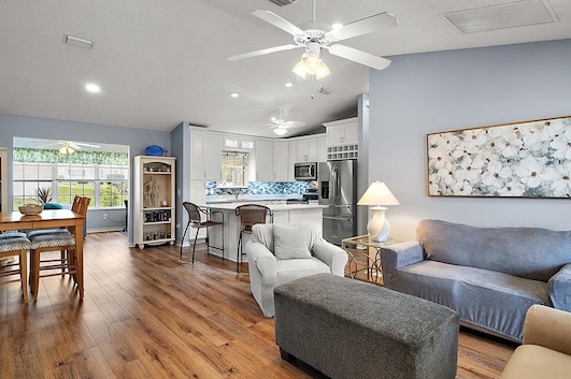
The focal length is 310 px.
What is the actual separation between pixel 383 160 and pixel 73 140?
527cm

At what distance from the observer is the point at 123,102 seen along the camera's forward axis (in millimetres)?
5132

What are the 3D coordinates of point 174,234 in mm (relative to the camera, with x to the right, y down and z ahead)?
(-2236, 915, 6417)

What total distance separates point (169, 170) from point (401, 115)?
4.60 meters

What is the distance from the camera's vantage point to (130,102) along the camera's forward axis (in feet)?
16.9

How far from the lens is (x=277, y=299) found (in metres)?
2.20

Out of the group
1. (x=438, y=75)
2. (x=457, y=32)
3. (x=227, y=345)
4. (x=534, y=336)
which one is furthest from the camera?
(x=438, y=75)

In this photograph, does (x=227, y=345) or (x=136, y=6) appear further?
(x=136, y=6)

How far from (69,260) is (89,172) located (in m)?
5.23

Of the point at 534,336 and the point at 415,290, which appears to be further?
the point at 415,290

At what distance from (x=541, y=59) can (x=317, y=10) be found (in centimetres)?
218

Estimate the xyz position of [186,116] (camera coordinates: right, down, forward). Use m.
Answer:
(-1.85, -1.37, 5.96)

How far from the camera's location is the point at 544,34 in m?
2.79

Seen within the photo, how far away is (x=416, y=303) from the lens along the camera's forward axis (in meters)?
1.85

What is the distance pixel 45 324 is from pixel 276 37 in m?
3.61

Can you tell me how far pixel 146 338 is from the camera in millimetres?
2520

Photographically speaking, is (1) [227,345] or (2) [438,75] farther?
(2) [438,75]

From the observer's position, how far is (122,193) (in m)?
8.69

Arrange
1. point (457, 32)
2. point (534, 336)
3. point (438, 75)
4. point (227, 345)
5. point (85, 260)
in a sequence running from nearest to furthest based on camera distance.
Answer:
point (534, 336) < point (227, 345) < point (457, 32) < point (438, 75) < point (85, 260)

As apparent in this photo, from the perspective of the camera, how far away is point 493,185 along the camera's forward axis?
316 cm

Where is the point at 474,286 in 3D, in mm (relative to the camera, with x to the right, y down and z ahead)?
(1519, 775, 2479)

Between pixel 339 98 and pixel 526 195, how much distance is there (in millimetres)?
3578

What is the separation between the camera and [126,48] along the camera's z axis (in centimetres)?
377
